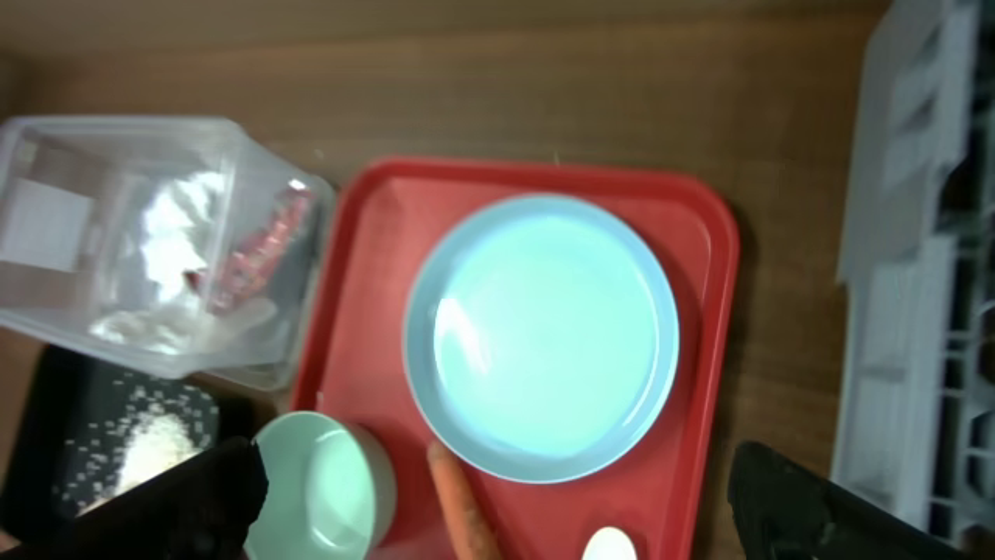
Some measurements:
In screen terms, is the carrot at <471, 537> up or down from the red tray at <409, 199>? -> down
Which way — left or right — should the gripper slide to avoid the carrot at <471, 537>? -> right
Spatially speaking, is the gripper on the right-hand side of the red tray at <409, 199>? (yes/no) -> yes
